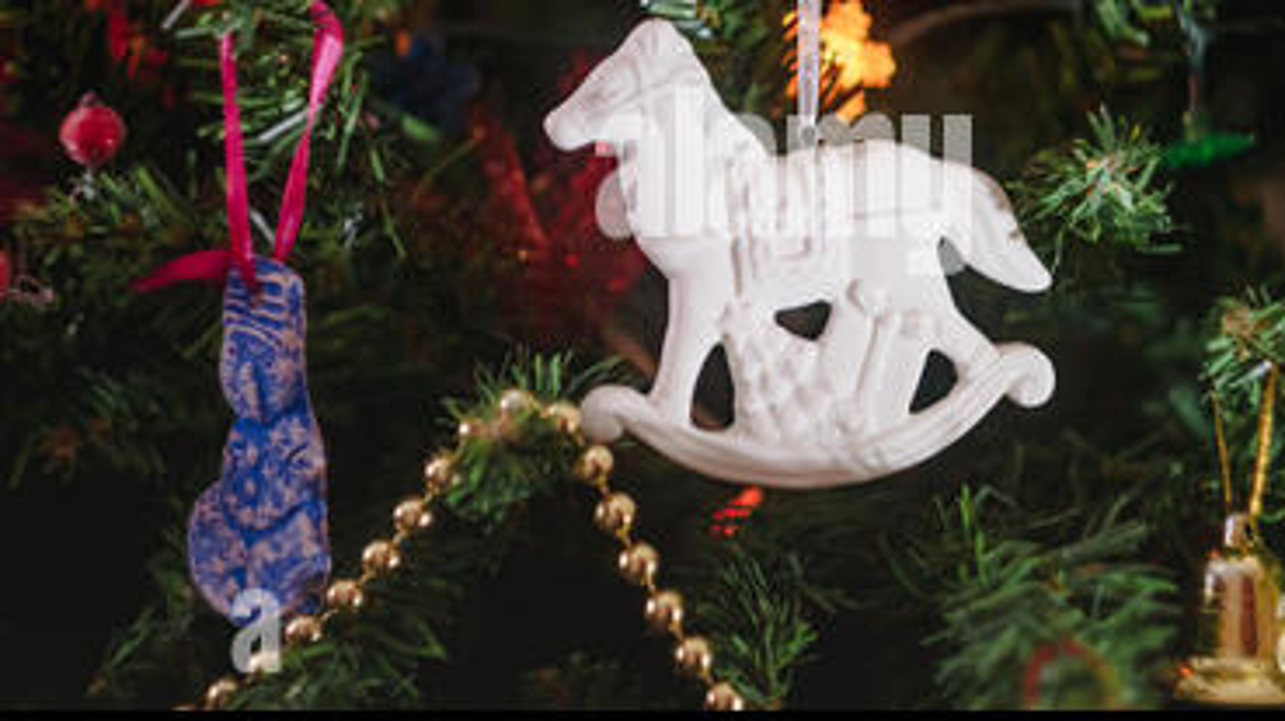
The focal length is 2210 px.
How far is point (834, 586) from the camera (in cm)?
44.7
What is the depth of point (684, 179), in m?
0.413
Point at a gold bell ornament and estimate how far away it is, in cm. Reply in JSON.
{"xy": [1244, 604], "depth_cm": 40.1}
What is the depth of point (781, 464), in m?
0.411
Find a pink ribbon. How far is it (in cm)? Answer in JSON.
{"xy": [235, 168], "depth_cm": 41.7}
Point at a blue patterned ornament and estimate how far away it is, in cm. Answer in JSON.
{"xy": [266, 458], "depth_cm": 41.6}
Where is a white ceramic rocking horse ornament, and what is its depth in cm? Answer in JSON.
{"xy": [792, 262], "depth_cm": 41.9}
